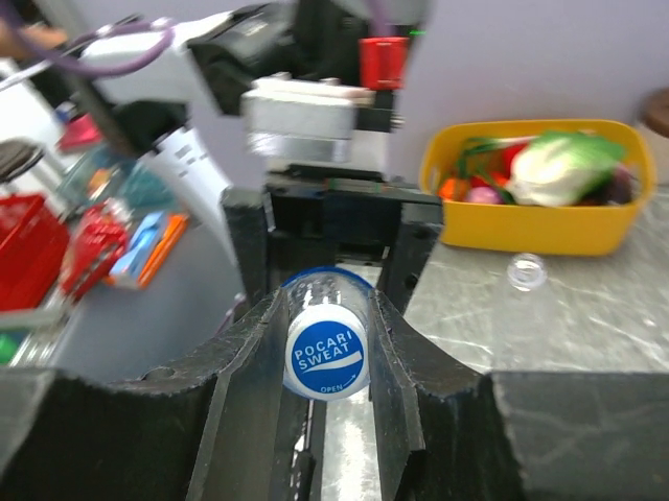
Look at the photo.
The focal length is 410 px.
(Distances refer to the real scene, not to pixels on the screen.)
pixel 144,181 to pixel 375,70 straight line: 1039 millimetres.
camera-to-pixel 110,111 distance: 418 millimetres.
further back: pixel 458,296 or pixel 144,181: Pixel 144,181.
